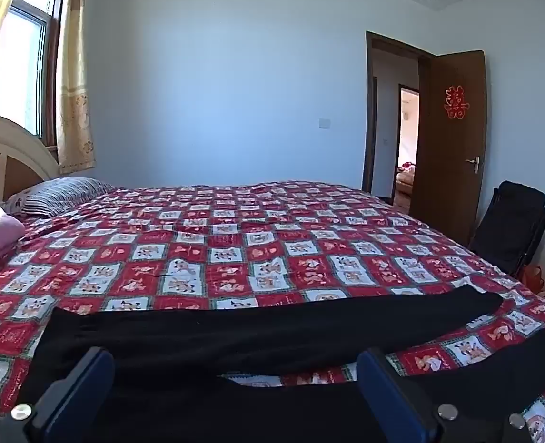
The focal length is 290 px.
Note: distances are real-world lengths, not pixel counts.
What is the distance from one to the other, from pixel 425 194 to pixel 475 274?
259.5 cm

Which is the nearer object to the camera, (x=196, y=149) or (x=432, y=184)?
(x=196, y=149)

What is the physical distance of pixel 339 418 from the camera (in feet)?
0.860

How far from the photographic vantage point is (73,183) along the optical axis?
1.224 metres

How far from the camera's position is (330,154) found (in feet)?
8.678

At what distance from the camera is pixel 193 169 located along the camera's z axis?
2.444 metres

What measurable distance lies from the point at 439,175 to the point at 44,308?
322.2 centimetres

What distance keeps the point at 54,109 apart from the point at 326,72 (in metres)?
2.233

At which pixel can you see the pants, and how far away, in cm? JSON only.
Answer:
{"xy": [223, 437], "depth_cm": 23.2}

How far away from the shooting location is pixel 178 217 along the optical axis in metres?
0.969

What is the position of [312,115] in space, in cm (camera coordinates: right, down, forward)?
(37.4, -96.6, 251.5)

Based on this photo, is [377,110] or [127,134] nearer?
[127,134]

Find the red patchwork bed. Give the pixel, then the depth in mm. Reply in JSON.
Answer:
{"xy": [194, 246], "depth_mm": 727}

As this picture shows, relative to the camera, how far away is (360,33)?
7.680ft

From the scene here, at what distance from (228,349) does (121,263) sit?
15.82 inches

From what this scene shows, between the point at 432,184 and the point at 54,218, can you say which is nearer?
the point at 54,218

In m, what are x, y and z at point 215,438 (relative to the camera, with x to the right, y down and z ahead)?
(-0.052, 0.216, 0.229)

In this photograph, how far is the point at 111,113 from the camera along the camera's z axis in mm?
2142

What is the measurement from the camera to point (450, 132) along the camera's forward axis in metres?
2.426
